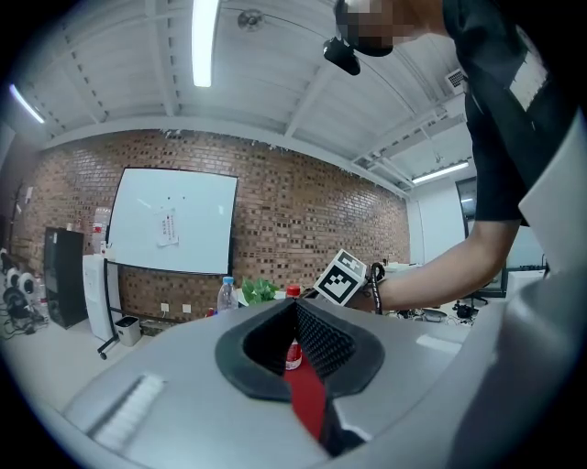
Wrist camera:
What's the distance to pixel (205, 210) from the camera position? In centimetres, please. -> 108.9 centimetres
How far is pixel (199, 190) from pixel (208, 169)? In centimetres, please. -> 52.1 centimetres
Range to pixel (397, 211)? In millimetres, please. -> 2929 millimetres
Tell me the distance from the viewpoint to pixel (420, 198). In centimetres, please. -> 285.9 centimetres
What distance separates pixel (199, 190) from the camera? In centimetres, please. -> 107.7 centimetres
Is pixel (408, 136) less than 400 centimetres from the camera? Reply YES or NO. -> YES
